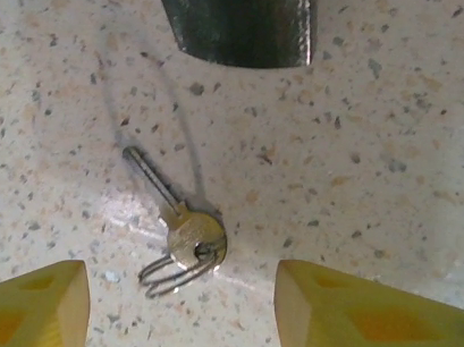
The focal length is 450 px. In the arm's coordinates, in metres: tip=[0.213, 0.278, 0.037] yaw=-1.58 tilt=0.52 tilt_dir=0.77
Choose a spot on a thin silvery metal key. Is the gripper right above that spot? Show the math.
Thin silvery metal key: pixel (191, 239)
Where the gripper would land: (219, 240)
Offset right in the image ≈ -0.008 m
Offset up in the image ≈ 0.000 m
Image right, in the arm's axes = (cos(yaw), sin(yaw)) = (cos(-1.58), sin(-1.58)) = (-0.009, -1.000)
Image up, in the arm's axes = (-sin(yaw), cos(yaw)) = (1.000, -0.009)
Move = offset right × image right + offset up × image up = -0.008 × (-0.009, -1.000) + 0.000 × (1.000, -0.009) = (0.000, 0.008) m
Target = tip + move = (0.213, 0.278) + (0.000, 0.008) = (0.213, 0.286) m
Length of the move = √(0.000² + 0.008²) = 0.008 m
Lined up (within 0.02 m)? 0.008 < 0.02, so yes
